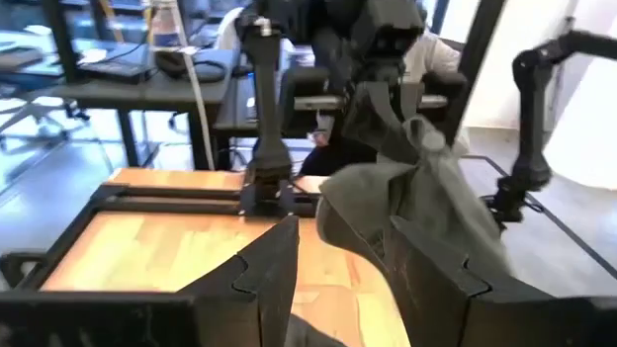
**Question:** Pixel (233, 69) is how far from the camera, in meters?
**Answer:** 1.249

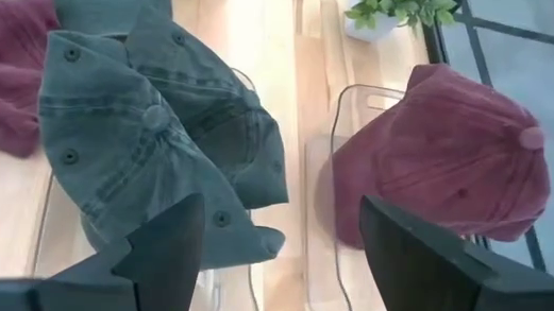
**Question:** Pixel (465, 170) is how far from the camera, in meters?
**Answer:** 0.314

